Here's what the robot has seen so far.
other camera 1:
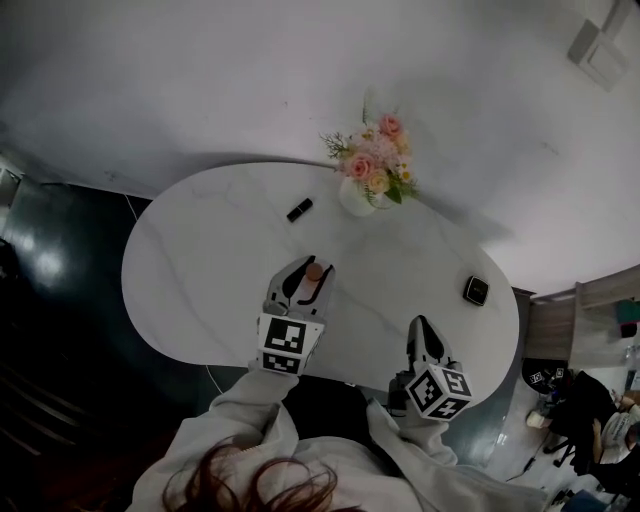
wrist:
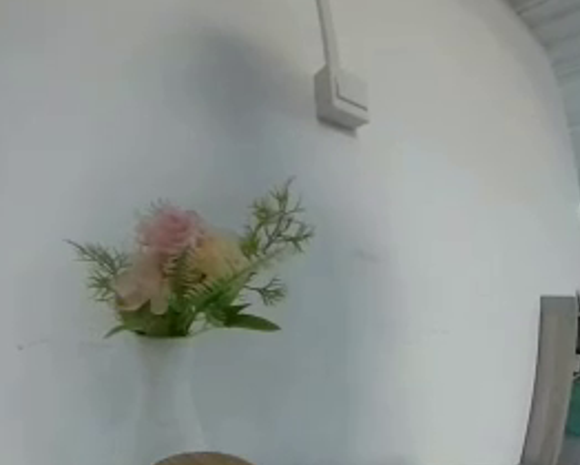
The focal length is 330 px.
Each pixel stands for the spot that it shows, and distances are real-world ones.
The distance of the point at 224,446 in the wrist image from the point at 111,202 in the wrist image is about 14 inches.
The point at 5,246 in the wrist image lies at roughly 11 inches from the camera.
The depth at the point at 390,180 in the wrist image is 26 inches.
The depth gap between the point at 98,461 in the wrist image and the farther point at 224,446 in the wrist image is 4 inches.
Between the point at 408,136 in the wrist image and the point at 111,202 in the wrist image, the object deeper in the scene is the point at 408,136 in the wrist image.
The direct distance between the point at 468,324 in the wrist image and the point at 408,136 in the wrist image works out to 17 inches.
